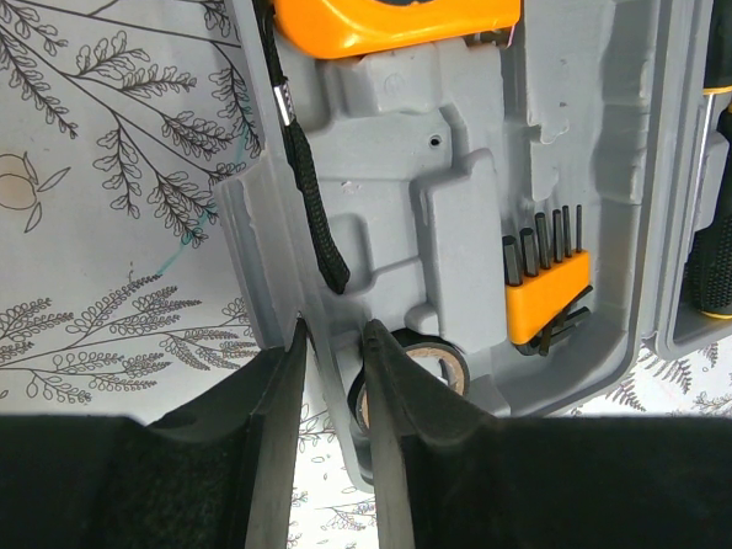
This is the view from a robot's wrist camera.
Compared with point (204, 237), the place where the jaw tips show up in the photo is lower.
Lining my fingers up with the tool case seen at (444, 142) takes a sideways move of 0.032m right.
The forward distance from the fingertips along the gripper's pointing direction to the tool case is 0.031m.
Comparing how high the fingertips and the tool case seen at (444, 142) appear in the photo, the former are lower.
